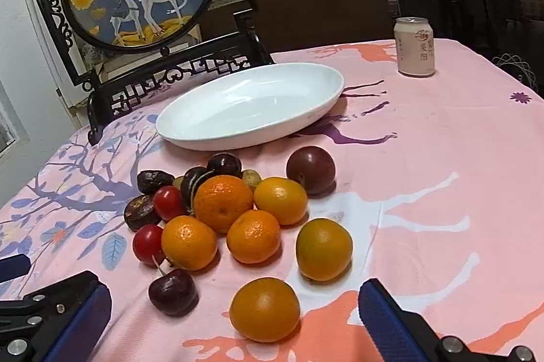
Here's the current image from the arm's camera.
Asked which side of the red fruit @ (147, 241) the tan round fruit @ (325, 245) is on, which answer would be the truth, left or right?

Right.

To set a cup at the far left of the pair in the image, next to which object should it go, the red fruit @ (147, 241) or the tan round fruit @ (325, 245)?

The red fruit.

